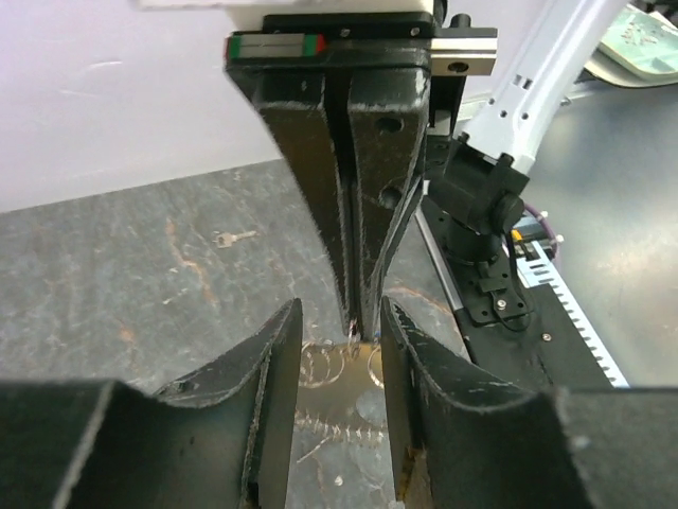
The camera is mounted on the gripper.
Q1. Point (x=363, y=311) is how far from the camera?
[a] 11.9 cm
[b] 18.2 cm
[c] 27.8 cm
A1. b

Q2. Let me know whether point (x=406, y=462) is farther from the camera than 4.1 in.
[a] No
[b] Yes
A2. a

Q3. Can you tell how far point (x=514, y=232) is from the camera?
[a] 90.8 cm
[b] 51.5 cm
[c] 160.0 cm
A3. b

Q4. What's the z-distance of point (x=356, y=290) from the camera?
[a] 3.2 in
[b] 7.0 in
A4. b

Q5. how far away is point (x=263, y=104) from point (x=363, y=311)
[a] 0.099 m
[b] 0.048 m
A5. a

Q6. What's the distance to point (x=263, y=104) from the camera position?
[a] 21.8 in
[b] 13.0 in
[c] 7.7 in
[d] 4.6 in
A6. d

